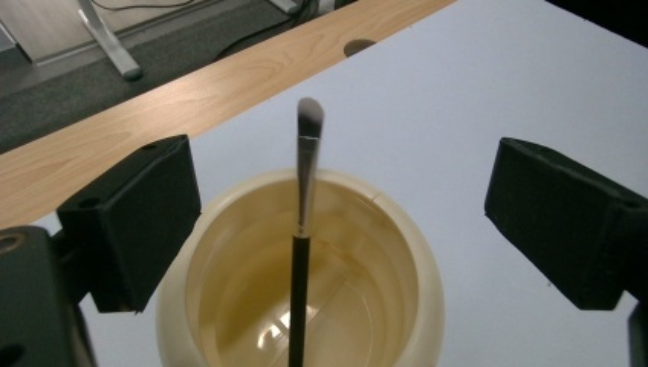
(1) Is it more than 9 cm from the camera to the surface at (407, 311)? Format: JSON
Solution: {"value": true}
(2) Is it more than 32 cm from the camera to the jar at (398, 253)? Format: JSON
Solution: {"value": false}
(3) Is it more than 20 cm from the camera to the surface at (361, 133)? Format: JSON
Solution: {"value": true}
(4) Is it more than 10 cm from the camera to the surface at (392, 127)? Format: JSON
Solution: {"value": true}
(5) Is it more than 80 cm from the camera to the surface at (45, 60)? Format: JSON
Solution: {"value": true}
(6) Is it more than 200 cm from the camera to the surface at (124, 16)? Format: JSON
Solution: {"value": false}
